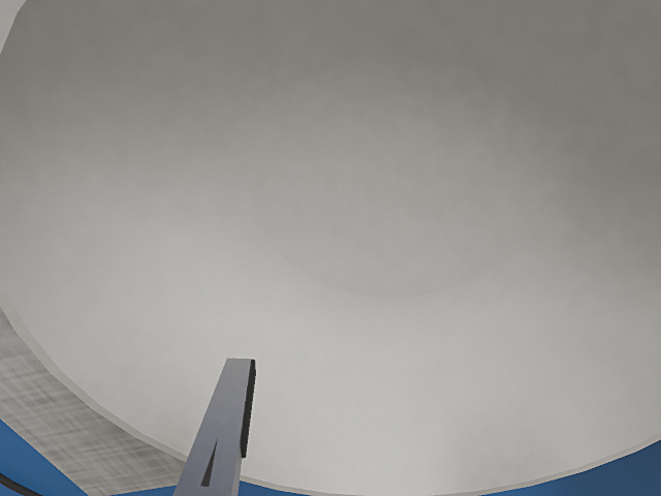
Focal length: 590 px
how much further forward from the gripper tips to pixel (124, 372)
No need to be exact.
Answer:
About 32 mm.
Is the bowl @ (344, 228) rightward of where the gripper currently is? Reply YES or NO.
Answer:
NO.
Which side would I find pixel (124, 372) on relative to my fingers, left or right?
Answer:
Left.
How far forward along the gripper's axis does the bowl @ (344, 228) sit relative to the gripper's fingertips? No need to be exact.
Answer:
About 61 mm.
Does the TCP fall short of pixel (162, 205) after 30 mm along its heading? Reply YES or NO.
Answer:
YES.
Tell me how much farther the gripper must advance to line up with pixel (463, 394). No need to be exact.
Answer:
About 45 mm.
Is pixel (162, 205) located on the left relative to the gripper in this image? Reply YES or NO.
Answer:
YES.
